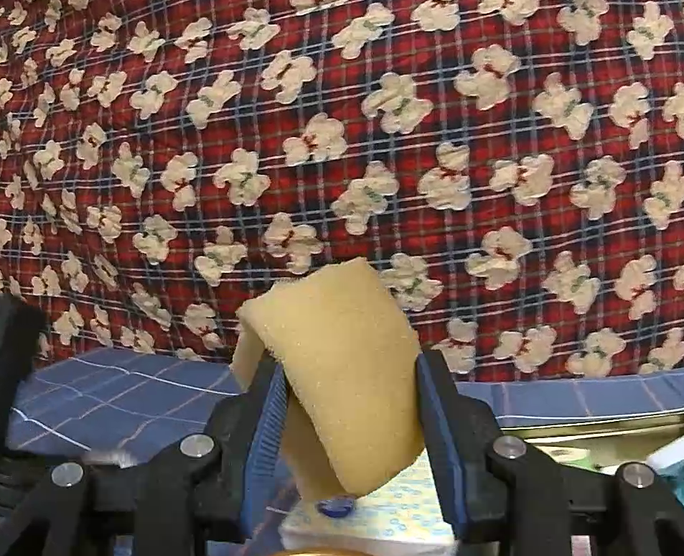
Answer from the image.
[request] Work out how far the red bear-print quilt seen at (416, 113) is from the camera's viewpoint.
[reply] About 18.2 inches
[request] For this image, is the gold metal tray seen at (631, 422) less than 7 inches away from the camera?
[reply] No
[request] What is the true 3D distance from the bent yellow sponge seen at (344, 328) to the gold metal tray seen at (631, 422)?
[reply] About 11.4 inches
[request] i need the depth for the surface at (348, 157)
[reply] About 19.3 inches
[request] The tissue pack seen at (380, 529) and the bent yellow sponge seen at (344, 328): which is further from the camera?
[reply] The tissue pack
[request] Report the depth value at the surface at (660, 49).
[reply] About 15.1 inches
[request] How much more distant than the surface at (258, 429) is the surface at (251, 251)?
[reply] About 17.9 inches
